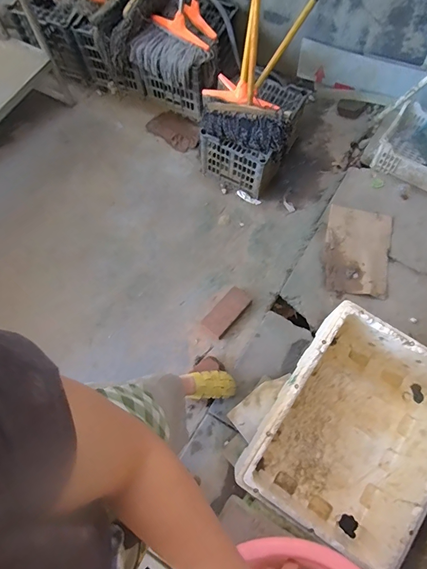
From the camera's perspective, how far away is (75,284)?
1.675 metres

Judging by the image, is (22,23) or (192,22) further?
(22,23)

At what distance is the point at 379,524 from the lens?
3.136ft

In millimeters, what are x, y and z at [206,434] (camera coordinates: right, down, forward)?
(-25, 582, 1333)

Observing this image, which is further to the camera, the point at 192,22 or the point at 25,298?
the point at 192,22

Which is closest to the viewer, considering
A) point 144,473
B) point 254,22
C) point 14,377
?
point 14,377

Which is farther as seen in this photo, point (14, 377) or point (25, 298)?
point (25, 298)

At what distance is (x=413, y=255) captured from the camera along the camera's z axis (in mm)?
1696

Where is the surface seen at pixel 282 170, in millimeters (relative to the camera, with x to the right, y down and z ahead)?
(382, -611, 2002)

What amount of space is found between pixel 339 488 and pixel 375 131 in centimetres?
182.3

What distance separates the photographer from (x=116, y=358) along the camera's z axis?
1.540 metres

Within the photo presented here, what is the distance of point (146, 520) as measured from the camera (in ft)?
1.087

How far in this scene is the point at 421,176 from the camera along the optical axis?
5.697ft

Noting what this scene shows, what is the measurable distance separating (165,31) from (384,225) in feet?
4.672

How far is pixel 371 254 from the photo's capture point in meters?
1.630

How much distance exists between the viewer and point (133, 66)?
2.000 meters

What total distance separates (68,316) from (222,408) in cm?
78.3

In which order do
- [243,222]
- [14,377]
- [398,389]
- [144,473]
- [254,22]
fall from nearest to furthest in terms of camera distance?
[14,377] < [144,473] < [398,389] < [254,22] < [243,222]

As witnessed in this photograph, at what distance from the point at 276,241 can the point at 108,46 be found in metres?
1.291

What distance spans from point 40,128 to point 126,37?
26.97 inches

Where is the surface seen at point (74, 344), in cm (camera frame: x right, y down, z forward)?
(-59.8, 26.6, 154.6)

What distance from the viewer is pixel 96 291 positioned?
1647 mm

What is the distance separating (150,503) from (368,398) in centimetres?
103.7
